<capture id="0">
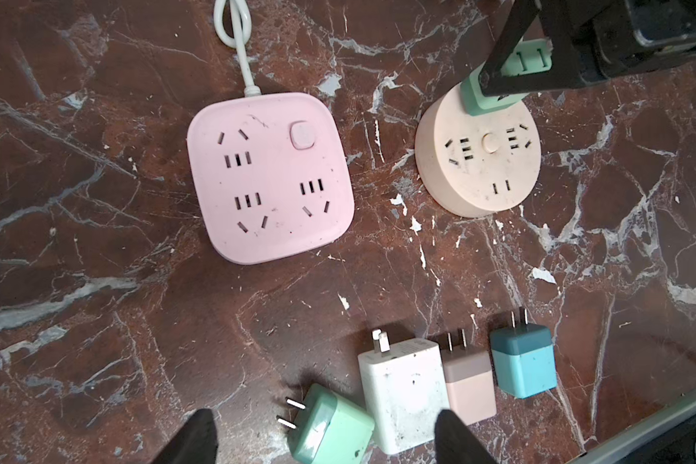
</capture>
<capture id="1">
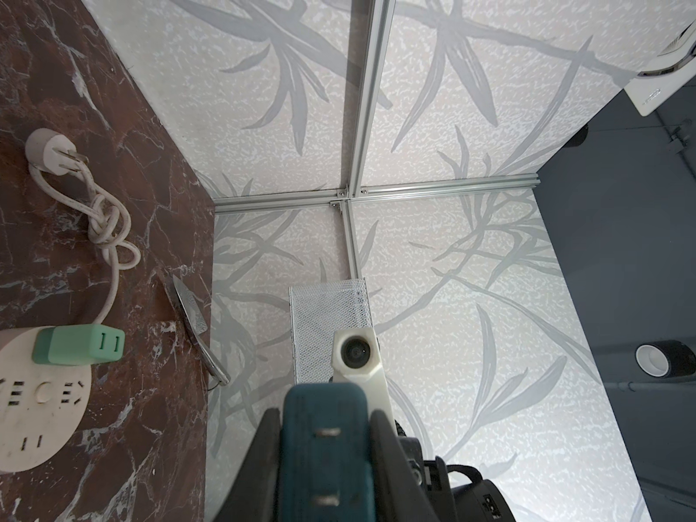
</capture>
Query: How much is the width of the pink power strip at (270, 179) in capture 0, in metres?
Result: 0.098 m
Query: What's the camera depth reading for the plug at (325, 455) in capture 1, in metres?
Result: 0.082 m
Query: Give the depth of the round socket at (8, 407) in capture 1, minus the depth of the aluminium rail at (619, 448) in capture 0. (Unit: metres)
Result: -0.096 m
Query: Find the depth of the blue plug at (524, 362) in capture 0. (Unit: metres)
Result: 0.259 m
